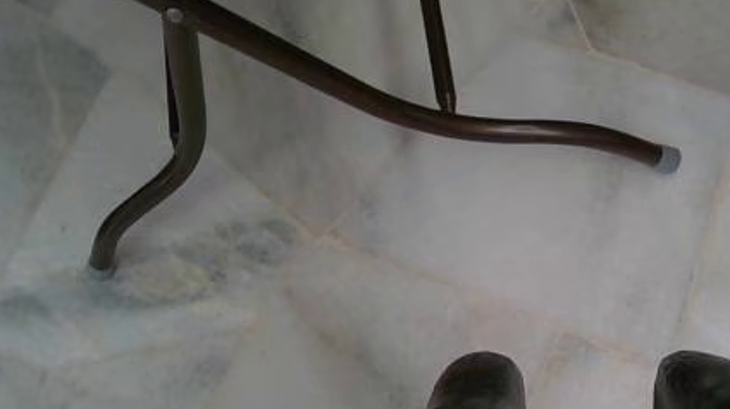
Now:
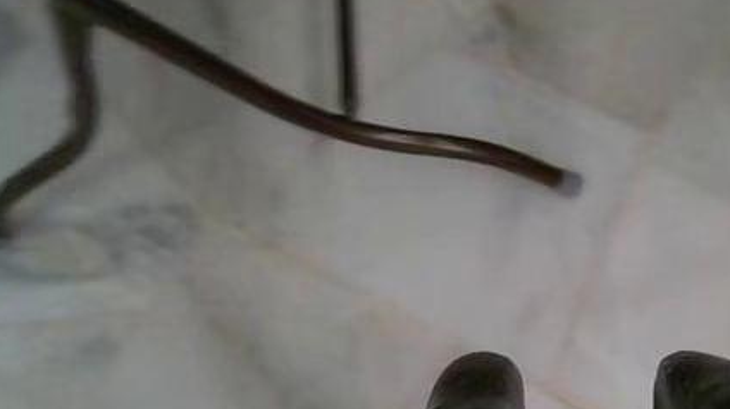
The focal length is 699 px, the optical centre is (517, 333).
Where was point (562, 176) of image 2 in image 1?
[660, 151]
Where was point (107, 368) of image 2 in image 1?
[221, 385]
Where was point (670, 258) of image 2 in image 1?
out of view
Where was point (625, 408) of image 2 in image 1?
out of view
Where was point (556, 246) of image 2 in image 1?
[660, 224]
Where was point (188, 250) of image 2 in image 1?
[287, 262]
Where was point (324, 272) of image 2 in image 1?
[425, 272]
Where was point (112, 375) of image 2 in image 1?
[227, 392]
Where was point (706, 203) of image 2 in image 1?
out of view
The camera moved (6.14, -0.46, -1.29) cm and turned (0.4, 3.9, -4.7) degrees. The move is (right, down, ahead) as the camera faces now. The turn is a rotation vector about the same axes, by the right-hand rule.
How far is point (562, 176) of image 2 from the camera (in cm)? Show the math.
In image 1: (660, 151)
Lens distortion: small
Corrected for the turn = (660, 151) rotated by (-0.4, -3.9, 4.7) degrees = (625, 169)
Disparity in x = 625 - 562 = 63 px
Pixels from centre = 625 - 517 = 108 px
Depth = (focal length * move right - pixels from centre * move ahead) / disparity = (699 * 6.14 - 108 * (-1.29)) / 63 = (4291.86 - (-139.32)) / 63 = 4431.18 / 63 = 70.3 cm
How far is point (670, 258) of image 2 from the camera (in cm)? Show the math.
In image 1: out of view, so can't triangulate
Depth by eye ≈ 69.9 cm
